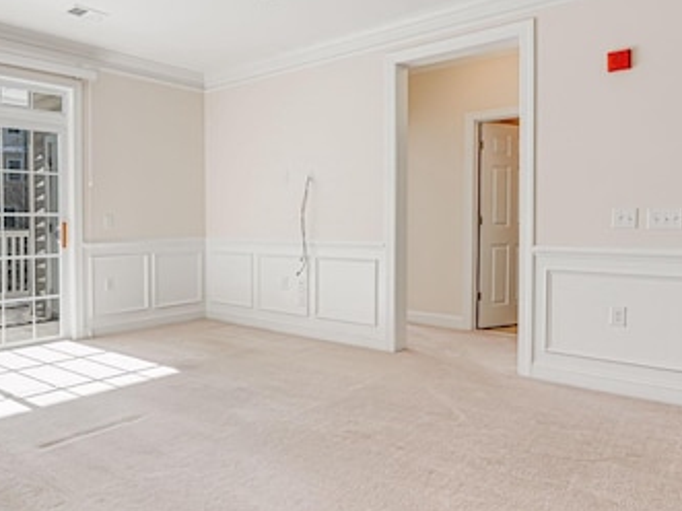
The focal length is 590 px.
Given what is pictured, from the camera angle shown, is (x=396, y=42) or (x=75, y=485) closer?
(x=75, y=485)

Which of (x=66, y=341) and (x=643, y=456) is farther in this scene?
(x=66, y=341)

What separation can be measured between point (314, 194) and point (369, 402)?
2379 millimetres

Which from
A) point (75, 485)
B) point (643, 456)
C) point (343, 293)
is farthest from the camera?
point (343, 293)

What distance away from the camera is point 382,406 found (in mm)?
3656

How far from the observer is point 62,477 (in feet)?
7.86

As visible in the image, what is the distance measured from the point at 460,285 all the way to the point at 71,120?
4.17 m

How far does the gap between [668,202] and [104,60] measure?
14.9 feet

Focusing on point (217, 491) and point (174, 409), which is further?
point (174, 409)

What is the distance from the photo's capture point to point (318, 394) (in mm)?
3813

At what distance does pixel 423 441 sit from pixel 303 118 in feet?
11.1

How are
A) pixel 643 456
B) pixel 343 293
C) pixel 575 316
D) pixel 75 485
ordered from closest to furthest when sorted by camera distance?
pixel 75 485 → pixel 643 456 → pixel 575 316 → pixel 343 293

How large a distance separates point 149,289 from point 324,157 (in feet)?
7.15

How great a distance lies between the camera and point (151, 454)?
270 centimetres

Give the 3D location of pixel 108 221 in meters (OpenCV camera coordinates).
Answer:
(-2.22, -0.32, 5.30)

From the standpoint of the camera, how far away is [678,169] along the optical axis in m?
3.96

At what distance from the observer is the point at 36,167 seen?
479 centimetres

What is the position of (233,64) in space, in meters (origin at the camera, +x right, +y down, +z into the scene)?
(-1.13, -1.97, 5.94)

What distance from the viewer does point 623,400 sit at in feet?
13.3

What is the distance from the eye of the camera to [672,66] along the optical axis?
3932mm

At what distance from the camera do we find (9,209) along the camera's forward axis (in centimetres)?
457

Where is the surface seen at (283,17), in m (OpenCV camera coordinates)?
(-0.48, -1.88, 4.61)

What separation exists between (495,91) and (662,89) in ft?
7.81
